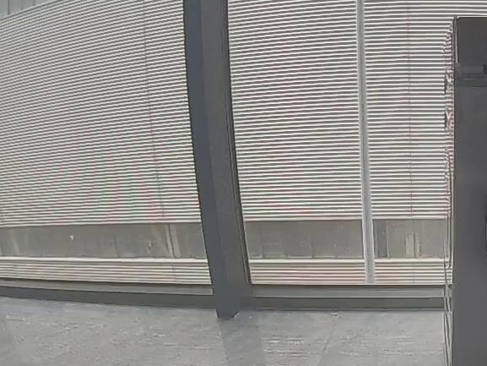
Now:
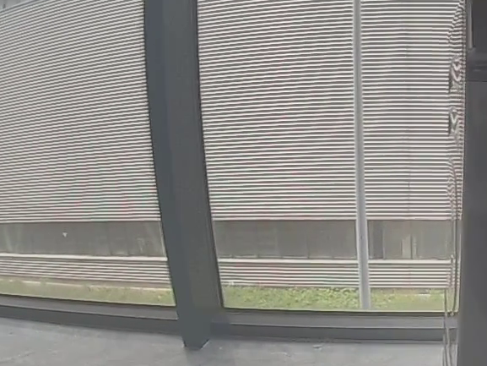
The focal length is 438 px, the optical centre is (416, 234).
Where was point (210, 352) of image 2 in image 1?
[241, 320]
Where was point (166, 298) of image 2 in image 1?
[199, 276]
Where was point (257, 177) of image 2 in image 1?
[281, 168]
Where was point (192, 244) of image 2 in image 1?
[225, 224]
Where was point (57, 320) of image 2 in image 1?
[95, 300]
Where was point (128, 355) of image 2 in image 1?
[165, 326]
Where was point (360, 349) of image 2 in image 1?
[371, 316]
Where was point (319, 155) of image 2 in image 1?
[335, 148]
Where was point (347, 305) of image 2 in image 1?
[359, 279]
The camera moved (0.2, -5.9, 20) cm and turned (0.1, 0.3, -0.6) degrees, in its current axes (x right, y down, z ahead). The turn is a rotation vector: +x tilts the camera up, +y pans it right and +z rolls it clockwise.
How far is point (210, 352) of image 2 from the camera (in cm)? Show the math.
Same point in image 1: (241, 320)
Lens distortion: too large to triangulate
Depth by eye ≈ 120.9 cm
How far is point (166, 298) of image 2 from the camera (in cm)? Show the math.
Same point in image 1: (199, 276)
Lens distortion: too large to triangulate
Depth by eye ≈ 134.7 cm
